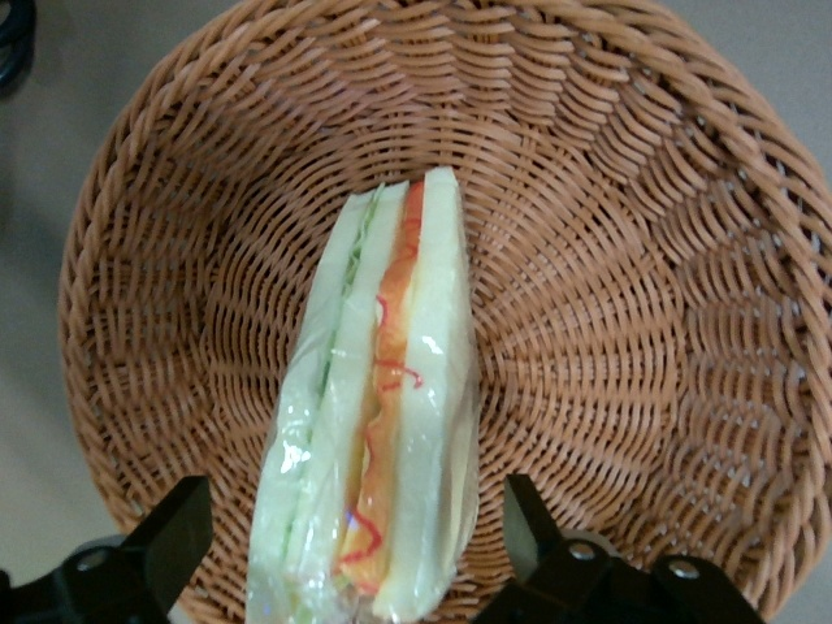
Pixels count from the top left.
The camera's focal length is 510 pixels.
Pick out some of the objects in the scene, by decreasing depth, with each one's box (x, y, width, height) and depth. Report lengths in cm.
brown wicker basket: [60, 0, 772, 623], 19.3 cm
wrapped sandwich: [246, 168, 232, 456], 12.5 cm

